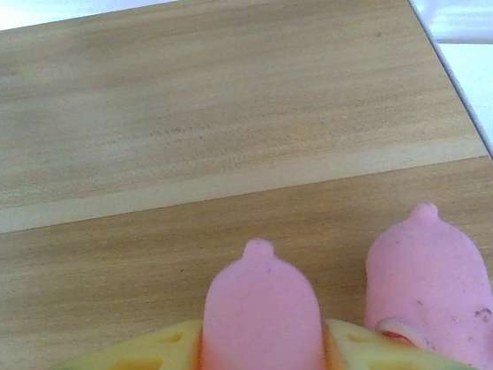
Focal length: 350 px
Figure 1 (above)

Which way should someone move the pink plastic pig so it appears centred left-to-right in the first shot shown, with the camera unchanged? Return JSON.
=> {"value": "left"}
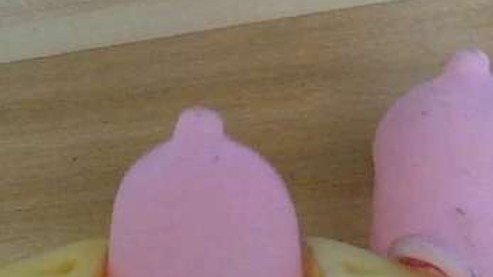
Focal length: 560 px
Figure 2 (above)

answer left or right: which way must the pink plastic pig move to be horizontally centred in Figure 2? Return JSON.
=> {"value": "left"}
